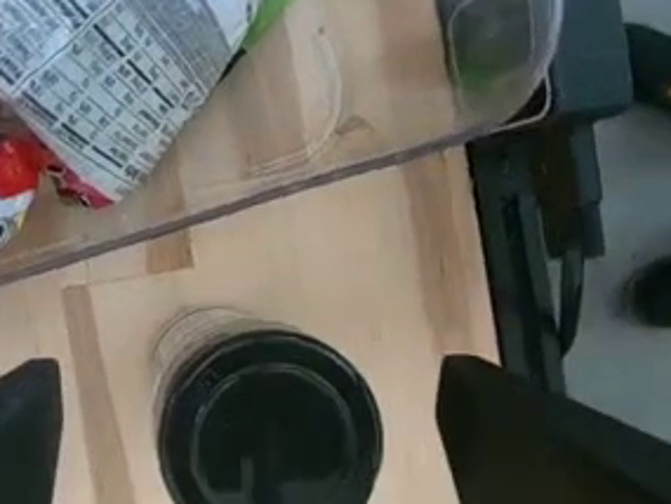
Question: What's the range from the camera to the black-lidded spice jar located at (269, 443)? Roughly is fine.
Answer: 6 inches

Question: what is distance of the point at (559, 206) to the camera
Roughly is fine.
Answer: 10 inches

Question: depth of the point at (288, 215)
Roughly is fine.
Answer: 10 inches

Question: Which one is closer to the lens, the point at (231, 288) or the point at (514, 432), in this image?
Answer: the point at (514, 432)

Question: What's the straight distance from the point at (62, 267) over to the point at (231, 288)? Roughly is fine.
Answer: 2 inches

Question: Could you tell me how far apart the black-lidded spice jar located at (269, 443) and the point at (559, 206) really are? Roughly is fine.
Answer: 5 inches

